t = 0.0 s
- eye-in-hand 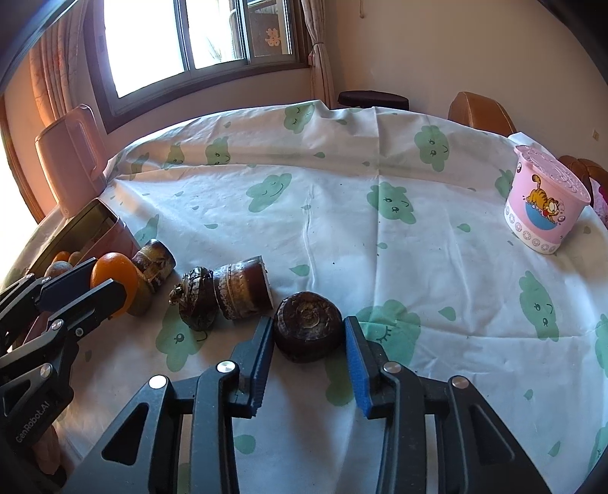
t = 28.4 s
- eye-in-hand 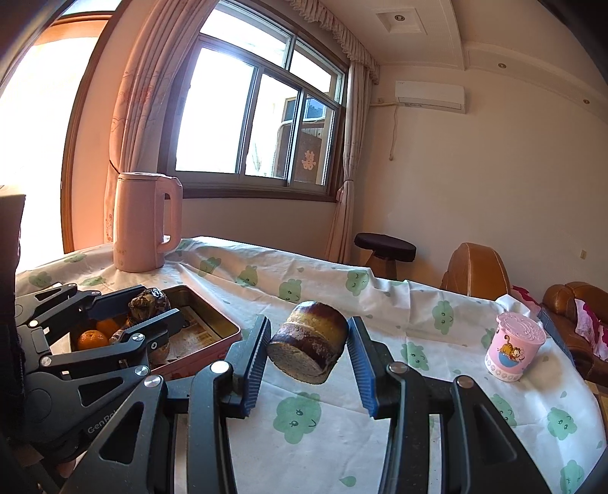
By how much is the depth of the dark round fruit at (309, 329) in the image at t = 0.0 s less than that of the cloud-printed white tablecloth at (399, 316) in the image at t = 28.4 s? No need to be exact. 261 mm
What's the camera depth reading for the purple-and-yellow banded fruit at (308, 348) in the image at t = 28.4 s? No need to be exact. 94 mm
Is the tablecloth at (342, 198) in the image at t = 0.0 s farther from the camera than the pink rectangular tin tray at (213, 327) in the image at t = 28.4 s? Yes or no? No
